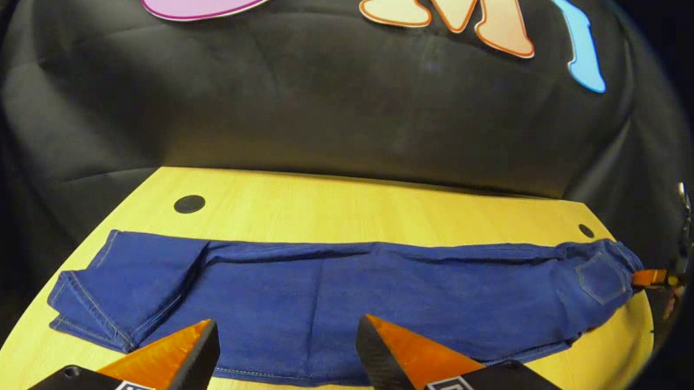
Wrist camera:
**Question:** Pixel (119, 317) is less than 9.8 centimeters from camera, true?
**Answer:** no

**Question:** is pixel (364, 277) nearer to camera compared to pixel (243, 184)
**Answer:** yes

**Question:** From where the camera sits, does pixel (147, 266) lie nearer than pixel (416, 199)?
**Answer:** yes

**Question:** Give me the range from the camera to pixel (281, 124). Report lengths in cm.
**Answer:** ~44.1 centimeters

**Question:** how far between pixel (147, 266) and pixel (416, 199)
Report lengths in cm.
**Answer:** ~43.6 centimeters

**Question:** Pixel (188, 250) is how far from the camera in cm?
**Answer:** ~28.8 centimeters

